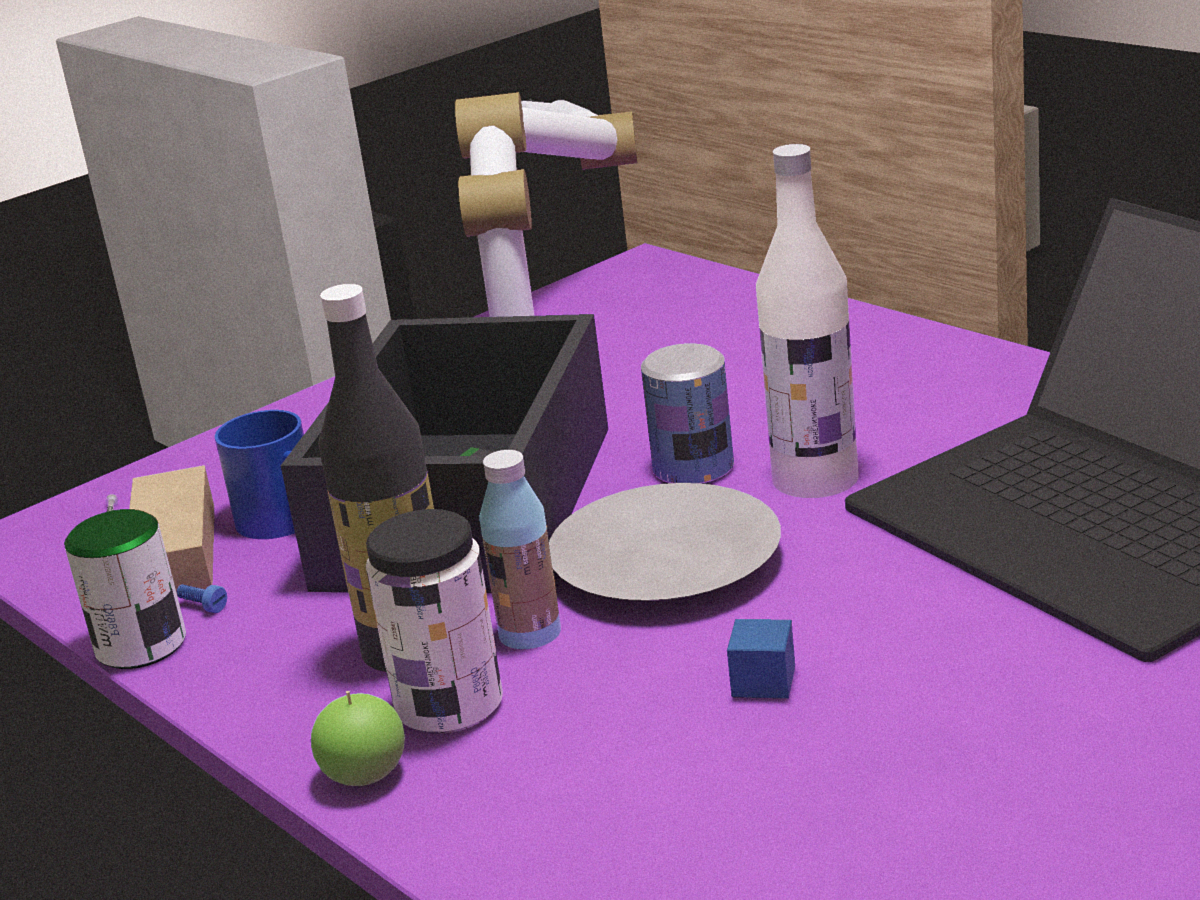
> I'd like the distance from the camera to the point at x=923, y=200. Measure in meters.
2.51 meters
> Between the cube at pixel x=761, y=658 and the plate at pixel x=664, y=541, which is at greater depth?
the plate
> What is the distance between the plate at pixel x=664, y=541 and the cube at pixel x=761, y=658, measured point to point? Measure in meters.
0.25 meters
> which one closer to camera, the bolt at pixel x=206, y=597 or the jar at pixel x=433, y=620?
the jar
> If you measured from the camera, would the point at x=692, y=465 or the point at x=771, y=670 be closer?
the point at x=771, y=670
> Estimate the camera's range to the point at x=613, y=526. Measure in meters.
1.57 meters
